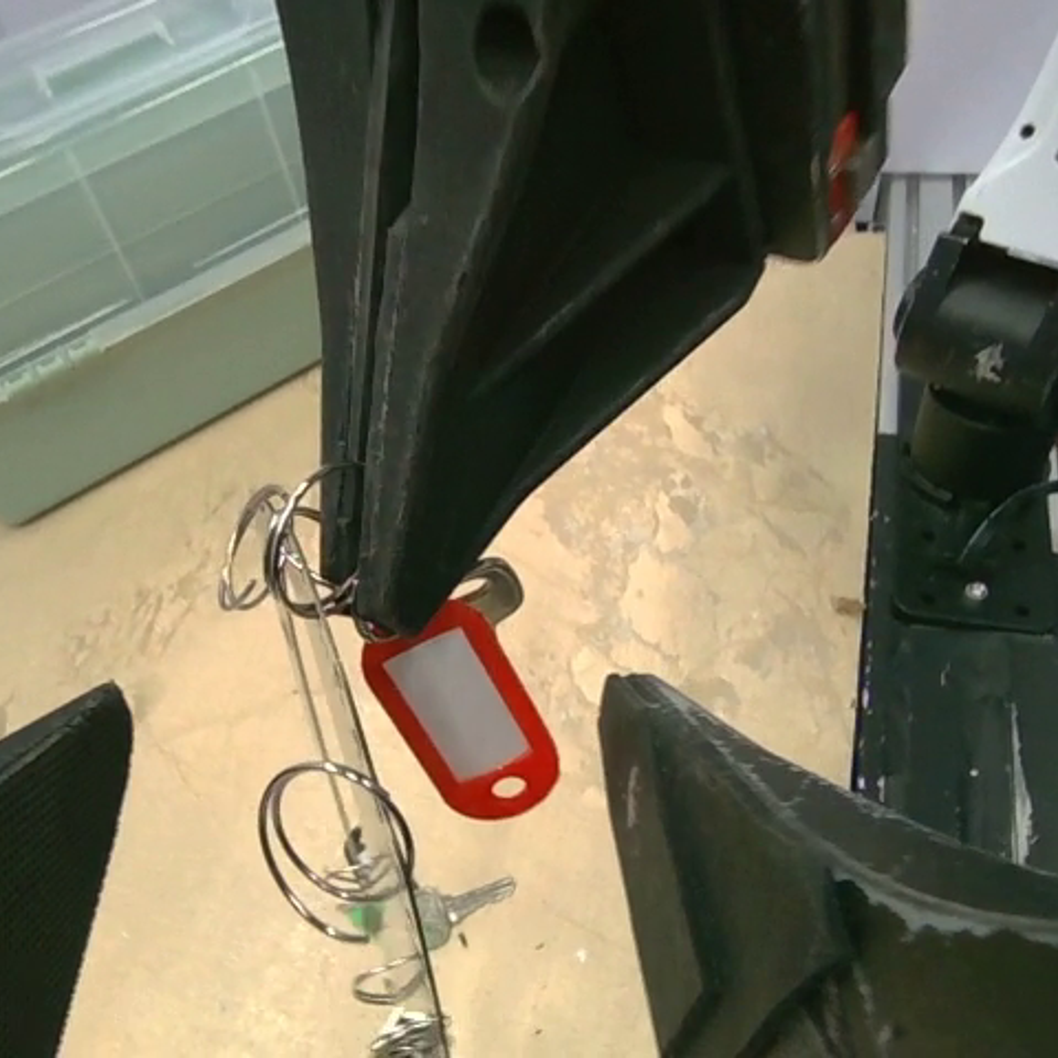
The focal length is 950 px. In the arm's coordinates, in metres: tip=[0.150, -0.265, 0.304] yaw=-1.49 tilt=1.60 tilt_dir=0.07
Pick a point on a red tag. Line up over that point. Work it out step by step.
Red tag: at (444, 682)
Where the gripper would land: (378, 692)
Error right in the picture ≈ 0.010 m
Error up in the picture ≈ 0.003 m
Picture right, in the arm's axes = (cos(yaw), sin(yaw)) = (cos(-1.49), sin(-1.49)) = (0.081, -0.997)
Picture up, in the arm's axes = (-sin(yaw), cos(yaw)) = (0.997, 0.081)
Move = error right · picture right + error up · picture up = 0.010 · (0.081, -0.997) + 0.003 · (0.997, 0.081) = (0.004, -0.010) m
Target = tip + move = (0.150, -0.265) + (0.004, -0.010) = (0.154, -0.275) m
Distance to move = √(0.004² + (-0.010)²) = 0.011 m
Lined up before the move (within 0.02 m)? 0.011 < 0.02, so yes
